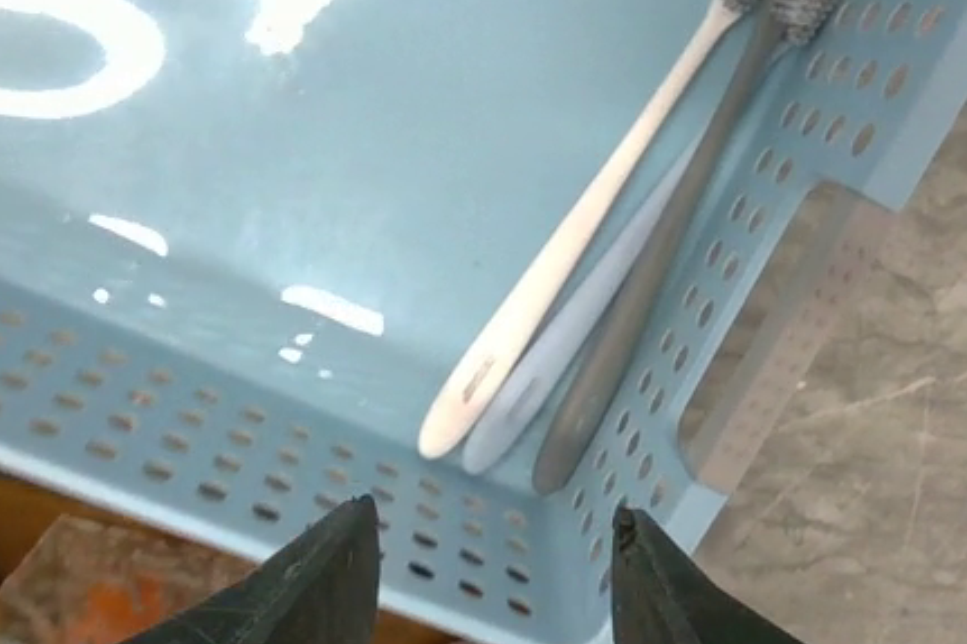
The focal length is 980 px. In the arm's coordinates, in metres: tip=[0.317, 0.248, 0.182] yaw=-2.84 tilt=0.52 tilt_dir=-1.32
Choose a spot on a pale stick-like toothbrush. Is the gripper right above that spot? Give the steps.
Pale stick-like toothbrush: pixel (479, 373)
Spot straight below the gripper: (495, 277)
Offset right in the picture: about -0.005 m
Offset up in the picture: about -0.030 m
Picture right, in the arm's axes = (cos(yaw), sin(yaw)) = (cos(-2.84), sin(-2.84)) = (-0.955, -0.297)
Picture up, in the arm's axes = (-sin(yaw), cos(yaw)) = (0.297, -0.955)
Move = offset right * picture right + offset up * picture up = -0.005 * (-0.955, -0.297) + (-0.030) * (0.297, -0.955) = (-0.004, 0.030) m
Target = tip + move = (0.317, 0.248) + (-0.004, 0.030) = (0.313, 0.278) m
Length of the move = sqrt((-0.004)^2 + 0.030^2) = 0.030 m
Lined up (within 0.02 m)? 0.030 >= 0.02, so no
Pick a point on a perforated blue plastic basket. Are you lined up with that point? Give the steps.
Perforated blue plastic basket: pixel (90, 162)
Spot straight below the gripper: (495, 277)
Offset right in the picture: about -0.119 m
Offset up in the picture: about 0.037 m
Picture right, in the arm's axes = (cos(yaw), sin(yaw)) = (cos(-2.84), sin(-2.84)) = (-0.955, -0.297)
Picture up, in the arm's axes = (-sin(yaw), cos(yaw)) = (0.297, -0.955)
Move = offset right * picture right + offset up * picture up = -0.119 * (-0.955, -0.297) + 0.037 * (0.297, -0.955) = (0.125, 0.000) m
Target = tip + move = (0.317, 0.248) + (0.125, 0.000) = (0.442, 0.248) m
Length of the move = sqrt(0.125^2 + 0.000^2) = 0.125 m
Lined up (within 0.02 m)? 0.125 >= 0.02, so no
